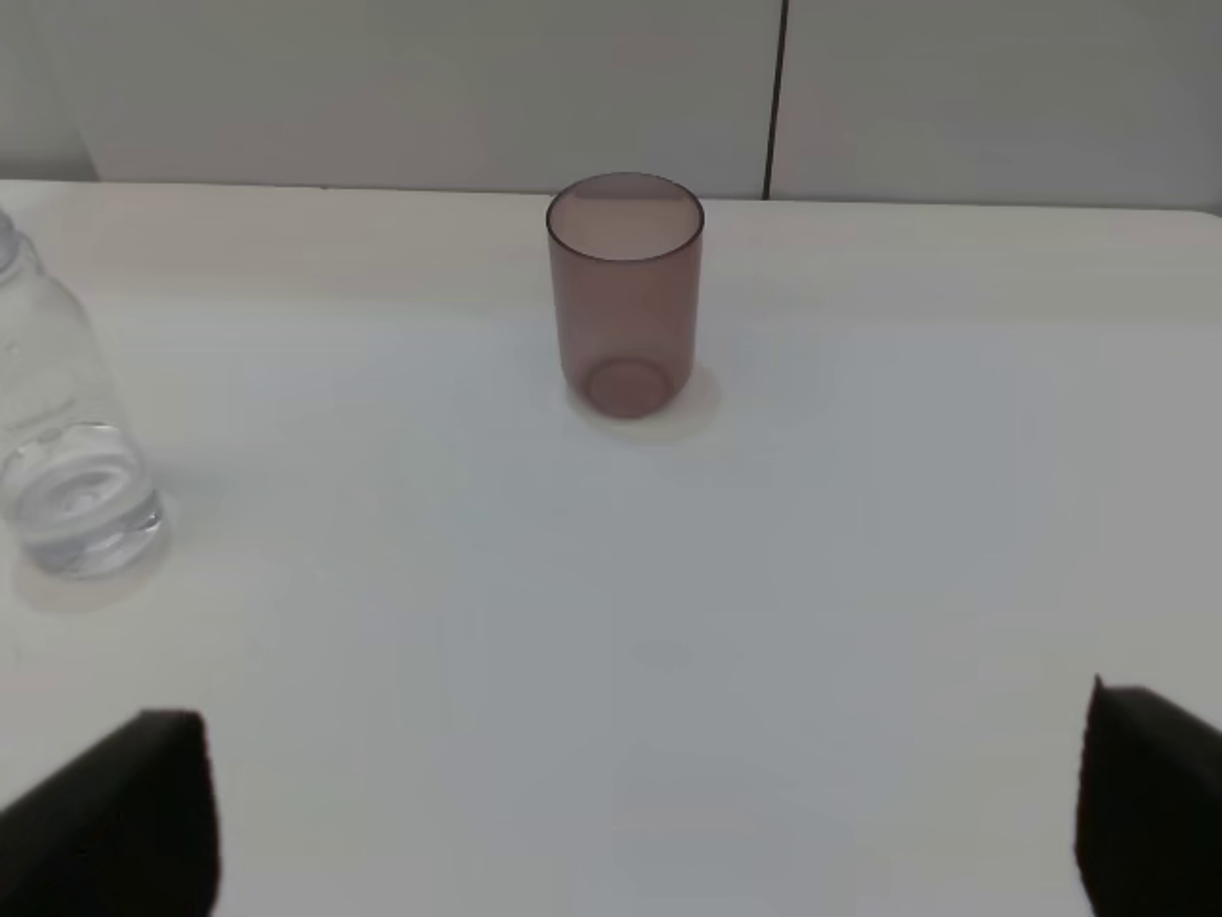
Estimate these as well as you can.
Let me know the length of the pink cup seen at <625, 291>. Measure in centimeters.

11.5

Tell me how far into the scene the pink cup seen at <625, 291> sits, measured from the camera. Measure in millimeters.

500

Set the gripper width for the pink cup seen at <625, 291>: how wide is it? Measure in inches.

2.5

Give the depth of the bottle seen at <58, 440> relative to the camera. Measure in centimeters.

45.1

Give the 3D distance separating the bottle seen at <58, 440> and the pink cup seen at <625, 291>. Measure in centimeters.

23.3

